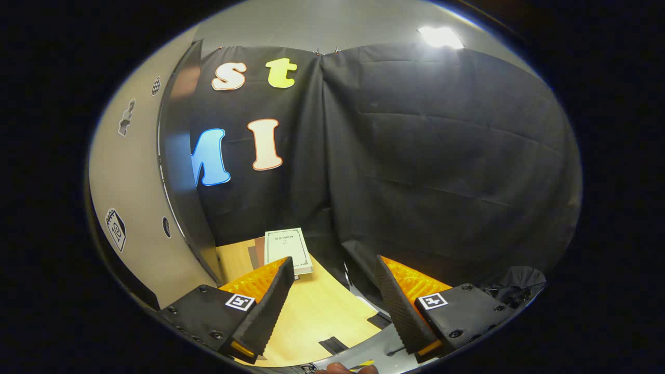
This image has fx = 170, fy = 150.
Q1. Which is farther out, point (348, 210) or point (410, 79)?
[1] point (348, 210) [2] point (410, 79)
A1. [1]

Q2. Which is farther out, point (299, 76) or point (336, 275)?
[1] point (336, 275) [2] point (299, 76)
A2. [1]

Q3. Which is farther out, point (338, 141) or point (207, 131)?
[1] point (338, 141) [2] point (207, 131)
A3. [1]

